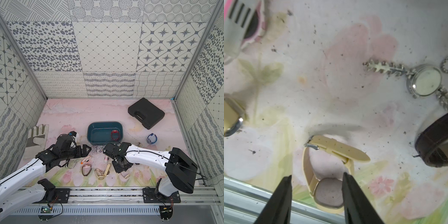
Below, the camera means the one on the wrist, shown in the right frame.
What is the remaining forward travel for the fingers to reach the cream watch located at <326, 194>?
about 3.1cm

